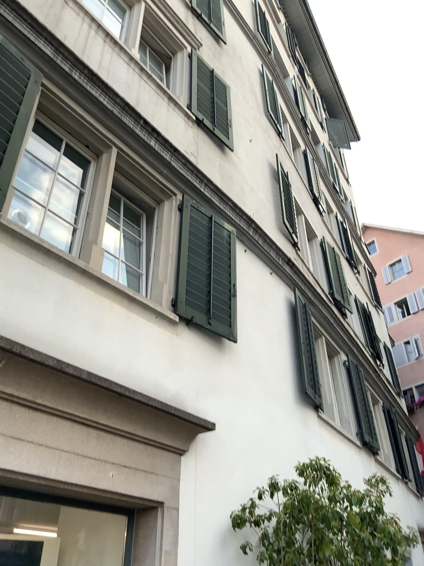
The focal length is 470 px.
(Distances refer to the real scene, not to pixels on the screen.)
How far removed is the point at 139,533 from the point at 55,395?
1134 millimetres

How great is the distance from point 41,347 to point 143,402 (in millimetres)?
749

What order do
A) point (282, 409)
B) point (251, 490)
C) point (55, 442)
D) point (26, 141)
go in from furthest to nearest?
point (282, 409)
point (251, 490)
point (26, 141)
point (55, 442)

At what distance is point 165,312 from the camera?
3.85 m

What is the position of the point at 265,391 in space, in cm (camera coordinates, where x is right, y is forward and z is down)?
(52, 472, 109)

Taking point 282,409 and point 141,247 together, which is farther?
point 282,409

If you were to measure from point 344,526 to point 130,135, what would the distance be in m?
3.52

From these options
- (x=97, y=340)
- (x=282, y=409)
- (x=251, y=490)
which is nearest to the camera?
(x=97, y=340)

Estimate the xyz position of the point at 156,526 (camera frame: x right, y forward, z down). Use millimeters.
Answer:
(-364, 3068, 1584)

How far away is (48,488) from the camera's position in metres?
2.62

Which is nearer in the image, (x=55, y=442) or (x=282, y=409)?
(x=55, y=442)

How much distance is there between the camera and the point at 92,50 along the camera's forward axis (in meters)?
4.28

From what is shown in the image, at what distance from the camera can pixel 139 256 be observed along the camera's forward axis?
4.14 m

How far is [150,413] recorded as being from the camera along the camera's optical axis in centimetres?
318

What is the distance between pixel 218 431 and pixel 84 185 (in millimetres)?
2303

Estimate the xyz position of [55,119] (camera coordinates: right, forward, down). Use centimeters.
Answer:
(-126, 377, -129)

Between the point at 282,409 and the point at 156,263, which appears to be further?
the point at 282,409

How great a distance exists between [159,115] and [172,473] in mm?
3396

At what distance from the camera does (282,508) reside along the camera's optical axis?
333 centimetres

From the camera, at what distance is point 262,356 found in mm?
4934

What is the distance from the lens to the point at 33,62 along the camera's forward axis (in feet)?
11.4

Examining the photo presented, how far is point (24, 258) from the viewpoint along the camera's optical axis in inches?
113

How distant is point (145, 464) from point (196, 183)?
277cm
